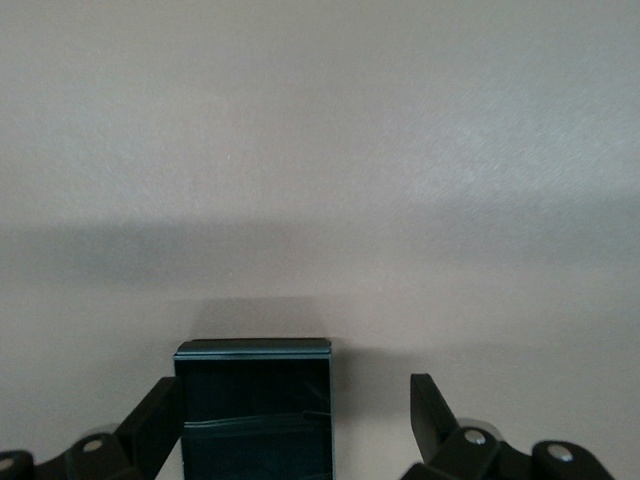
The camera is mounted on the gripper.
Question: For this image, determine the depth of the surface at x=438, y=189. Roughly is fine. Spell it out.
Answer: one hundred eighty millimetres

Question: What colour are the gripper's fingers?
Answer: Black

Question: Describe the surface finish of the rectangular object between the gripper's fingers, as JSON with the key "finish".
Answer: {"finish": "glossy"}

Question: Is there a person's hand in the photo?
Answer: No, there is no hand in view.

Question: Checking: how far is the surface at x=215, y=335 from my camera right now? Roughly is fine. Spell it out.
Answer: one hundred ninety millimetres

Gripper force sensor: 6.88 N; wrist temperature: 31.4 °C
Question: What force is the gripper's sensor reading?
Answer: The gripper's force sensor reads 6.88 N.

Question: Estimate the distance between the camera and the surface at x=185, y=385. Roughly is fine. Spell it out.
Answer: one hundred seventy-four millimetres

